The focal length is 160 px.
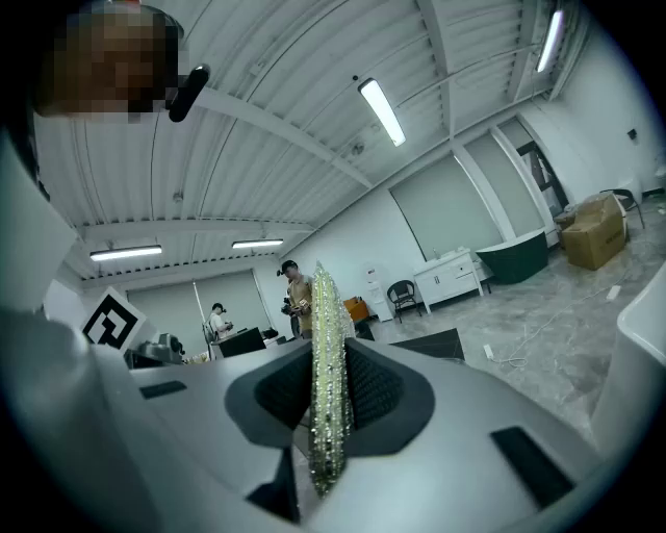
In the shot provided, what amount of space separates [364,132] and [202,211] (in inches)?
102.30

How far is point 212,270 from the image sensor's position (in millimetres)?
3653

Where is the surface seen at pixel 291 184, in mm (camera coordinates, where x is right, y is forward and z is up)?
(-673, 2433, 1291)

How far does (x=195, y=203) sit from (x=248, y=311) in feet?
11.094

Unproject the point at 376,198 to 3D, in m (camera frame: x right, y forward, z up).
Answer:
(1.020, 3.395, 1.462)

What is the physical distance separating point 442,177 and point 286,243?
4473mm

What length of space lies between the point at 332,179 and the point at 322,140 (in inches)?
37.31

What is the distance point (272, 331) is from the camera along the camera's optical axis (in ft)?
13.748

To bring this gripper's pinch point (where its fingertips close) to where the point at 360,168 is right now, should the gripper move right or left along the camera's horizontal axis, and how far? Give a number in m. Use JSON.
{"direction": "right", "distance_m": 0.547}

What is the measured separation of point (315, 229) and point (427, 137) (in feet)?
10.887

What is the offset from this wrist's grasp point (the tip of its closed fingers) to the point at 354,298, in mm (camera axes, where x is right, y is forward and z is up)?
(573, 3774, -878)

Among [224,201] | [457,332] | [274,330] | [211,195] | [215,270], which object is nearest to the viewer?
[457,332]

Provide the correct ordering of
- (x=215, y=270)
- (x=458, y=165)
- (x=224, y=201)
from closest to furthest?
(x=224, y=201) → (x=458, y=165) → (x=215, y=270)

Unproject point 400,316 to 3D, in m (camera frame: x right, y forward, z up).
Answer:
(1.313, 2.783, -1.070)

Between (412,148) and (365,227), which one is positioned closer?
(412,148)

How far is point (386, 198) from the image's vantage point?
3.264 meters

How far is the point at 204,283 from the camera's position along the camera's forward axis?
11.658 feet

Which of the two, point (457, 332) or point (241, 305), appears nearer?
point (457, 332)

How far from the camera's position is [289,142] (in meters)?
1.634

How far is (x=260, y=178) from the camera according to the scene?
6.562 feet

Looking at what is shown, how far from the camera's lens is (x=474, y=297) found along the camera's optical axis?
80.76 inches

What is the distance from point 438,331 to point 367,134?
9.003 ft

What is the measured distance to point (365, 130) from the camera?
1.596 metres

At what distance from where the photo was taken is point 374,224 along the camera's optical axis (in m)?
3.490

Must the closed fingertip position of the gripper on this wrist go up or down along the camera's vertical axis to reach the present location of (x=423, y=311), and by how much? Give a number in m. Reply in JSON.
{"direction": "down", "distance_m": 0.907}

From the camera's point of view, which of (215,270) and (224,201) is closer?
(224,201)

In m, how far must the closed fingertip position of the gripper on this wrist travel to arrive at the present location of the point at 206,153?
2.169
